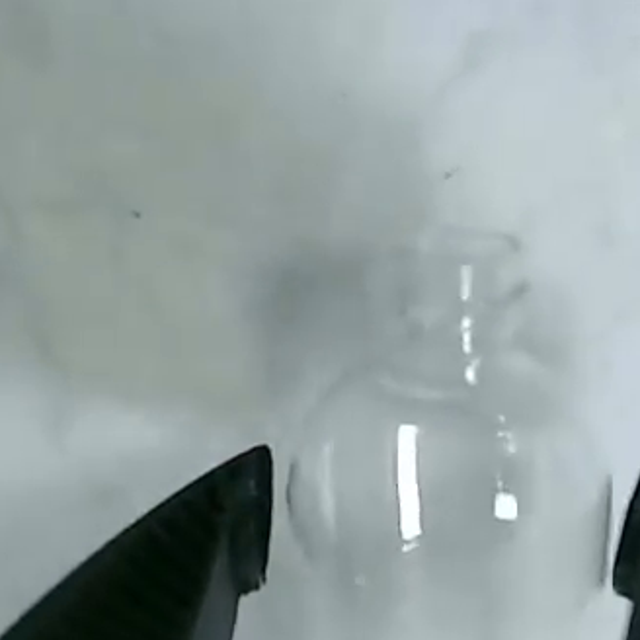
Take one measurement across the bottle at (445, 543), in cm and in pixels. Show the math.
Physical span ≈ 4.7 cm
Endpoints: (307, 555), (605, 530)
Span in the image = √((605 - 307)² + (555 - 530)²) = 299 px
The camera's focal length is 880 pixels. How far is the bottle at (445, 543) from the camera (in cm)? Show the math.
Distance from the camera = focal length × physical span / span in the image = 880 × 4.7 / 299 = 13.8 cm
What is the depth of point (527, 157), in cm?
12.1
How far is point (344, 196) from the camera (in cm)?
12.2
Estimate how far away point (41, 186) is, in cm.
12.1
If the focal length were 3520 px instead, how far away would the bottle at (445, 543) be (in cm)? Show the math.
Distance from the camera = focal length × physical span / span in the image = 3520 × 4.7 / 299 = 55.3 cm
